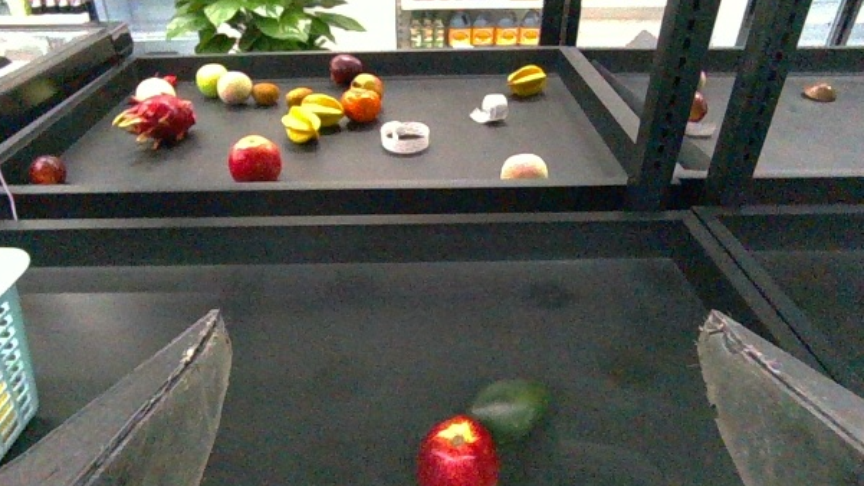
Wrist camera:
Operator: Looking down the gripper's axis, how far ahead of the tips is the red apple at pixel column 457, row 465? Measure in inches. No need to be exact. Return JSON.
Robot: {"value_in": 9}
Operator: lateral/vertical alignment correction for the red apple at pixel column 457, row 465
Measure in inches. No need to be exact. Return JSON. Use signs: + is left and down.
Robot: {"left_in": -1, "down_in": 15}
